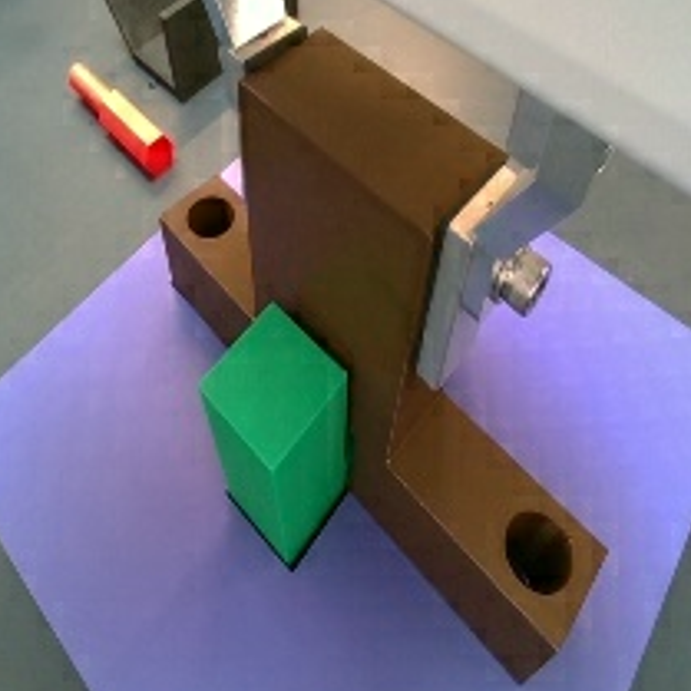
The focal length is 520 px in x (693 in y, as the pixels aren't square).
range to the green block at (276, 421) ... 13.7 cm.
point (385, 272) camera distance ... 12.8 cm.
3D distance between point (87, 285) and the green block at (276, 421) ... 21.2 cm.
nearer item, point (279, 497) vs point (609, 593) ... Point (279, 497).
true distance point (385, 272) to point (279, 497) ... 5.5 cm.
